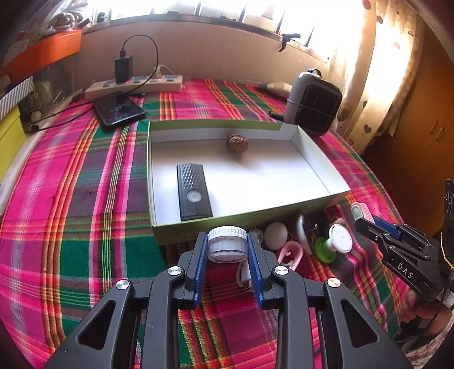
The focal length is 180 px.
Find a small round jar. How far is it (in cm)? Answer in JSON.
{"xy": [227, 250], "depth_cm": 10.5}
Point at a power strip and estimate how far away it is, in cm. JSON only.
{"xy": [133, 85], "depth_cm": 30.5}
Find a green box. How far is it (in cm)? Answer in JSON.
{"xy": [312, 159], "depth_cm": 25.8}
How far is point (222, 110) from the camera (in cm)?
32.3
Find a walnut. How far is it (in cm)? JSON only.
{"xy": [237, 142], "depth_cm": 22.0}
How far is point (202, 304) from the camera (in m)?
0.116
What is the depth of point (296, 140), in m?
0.282
